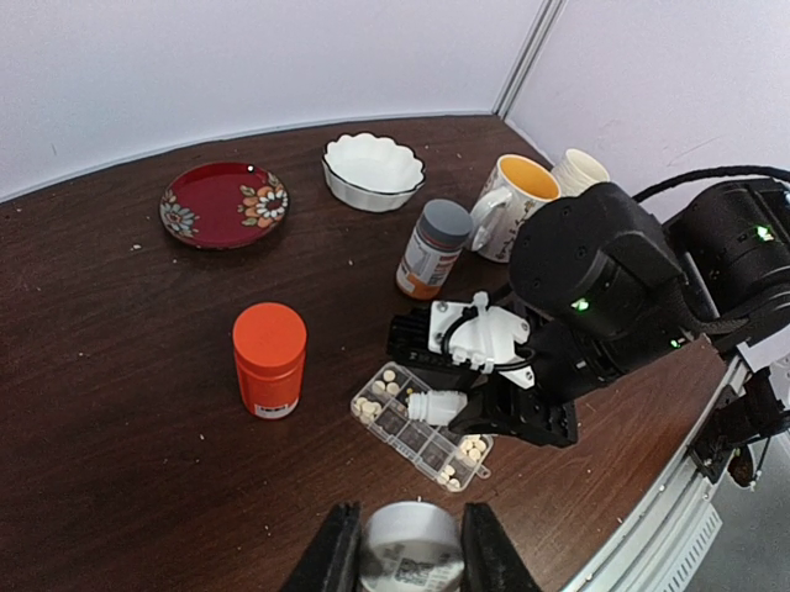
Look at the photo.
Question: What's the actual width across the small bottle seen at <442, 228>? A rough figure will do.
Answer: about 2 inches

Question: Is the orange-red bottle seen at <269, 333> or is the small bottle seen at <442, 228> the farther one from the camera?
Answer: the small bottle

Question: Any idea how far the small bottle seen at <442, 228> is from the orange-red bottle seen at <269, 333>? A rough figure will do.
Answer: about 8 inches

